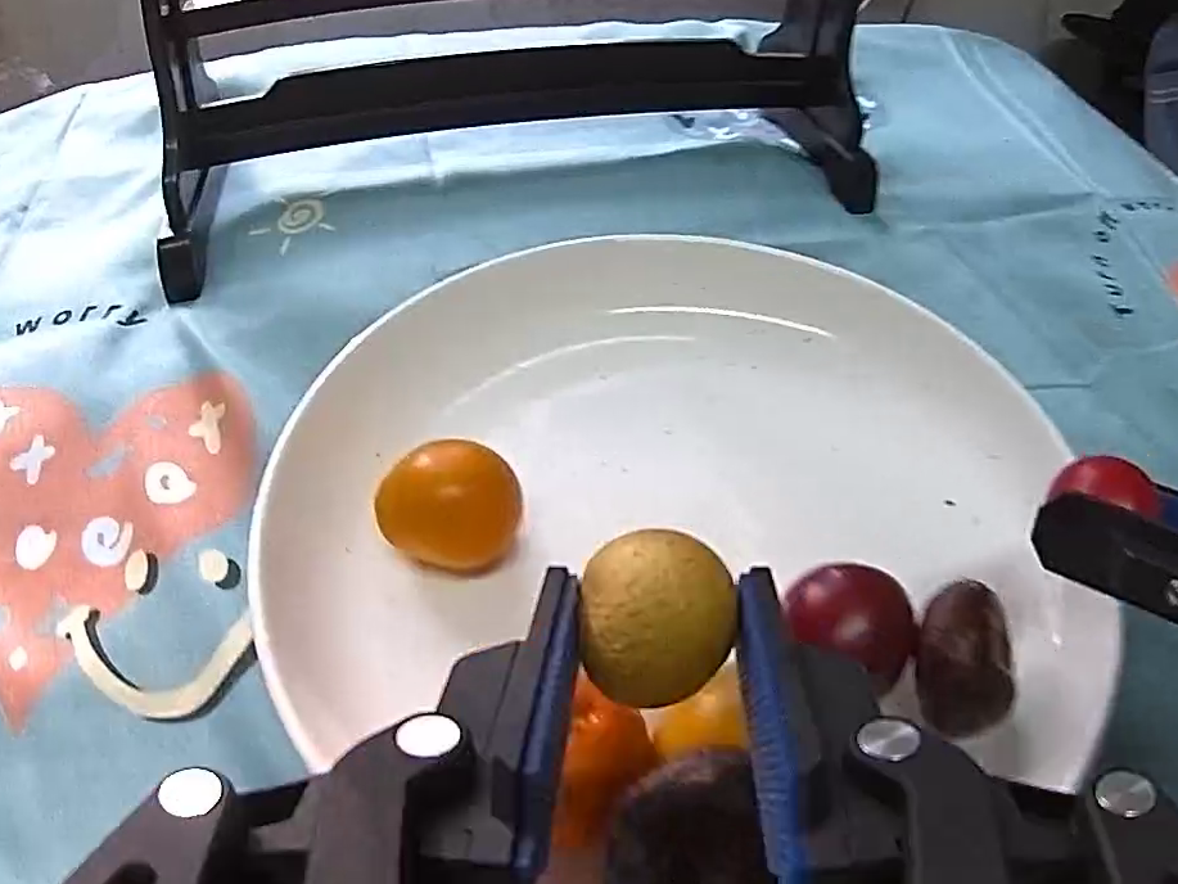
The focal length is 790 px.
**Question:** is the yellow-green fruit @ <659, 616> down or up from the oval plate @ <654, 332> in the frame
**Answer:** Down.

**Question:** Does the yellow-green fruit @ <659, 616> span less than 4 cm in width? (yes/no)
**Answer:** Yes.

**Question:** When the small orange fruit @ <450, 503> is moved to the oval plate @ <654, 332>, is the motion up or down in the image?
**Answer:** Up.

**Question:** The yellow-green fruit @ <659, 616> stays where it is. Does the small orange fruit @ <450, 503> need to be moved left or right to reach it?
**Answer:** Right.

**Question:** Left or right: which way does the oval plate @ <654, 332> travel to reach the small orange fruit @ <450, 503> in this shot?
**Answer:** Left.

